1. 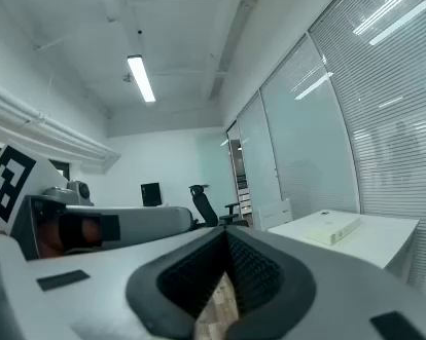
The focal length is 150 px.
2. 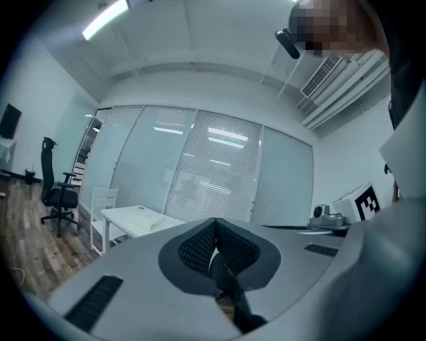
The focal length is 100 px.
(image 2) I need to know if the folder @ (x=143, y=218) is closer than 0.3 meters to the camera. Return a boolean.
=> false
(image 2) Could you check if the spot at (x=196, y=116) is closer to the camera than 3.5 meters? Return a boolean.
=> true
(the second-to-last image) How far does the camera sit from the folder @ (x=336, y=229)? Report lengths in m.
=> 0.68 meters
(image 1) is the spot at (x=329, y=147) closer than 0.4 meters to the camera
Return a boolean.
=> false
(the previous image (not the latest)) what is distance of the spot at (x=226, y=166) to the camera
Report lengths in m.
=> 3.88 meters
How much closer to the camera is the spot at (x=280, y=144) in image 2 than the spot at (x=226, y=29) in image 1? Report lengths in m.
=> 0.35 meters
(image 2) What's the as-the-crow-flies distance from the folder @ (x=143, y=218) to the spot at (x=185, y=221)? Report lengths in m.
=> 0.56 meters
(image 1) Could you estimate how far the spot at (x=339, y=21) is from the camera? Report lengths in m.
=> 0.61 meters
